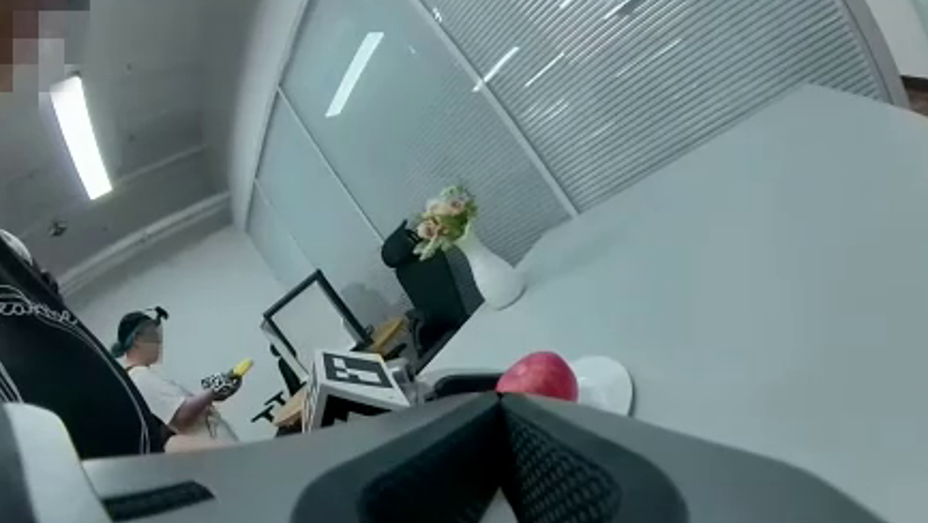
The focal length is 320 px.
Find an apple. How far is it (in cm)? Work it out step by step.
Pixel: (543, 374)
Edge pixels: (506, 370), (574, 377)
Apparent size = √((574 − 506)² + (377 − 370)²) = 68 px
Physical size ≈ 6.3 cm
Distance = focal length × physical size ÷ apparent size = 320 × 6.3 ÷ 68 = 29.6 cm
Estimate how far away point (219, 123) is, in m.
2.393
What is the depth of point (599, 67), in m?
0.952
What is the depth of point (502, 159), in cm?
126.8
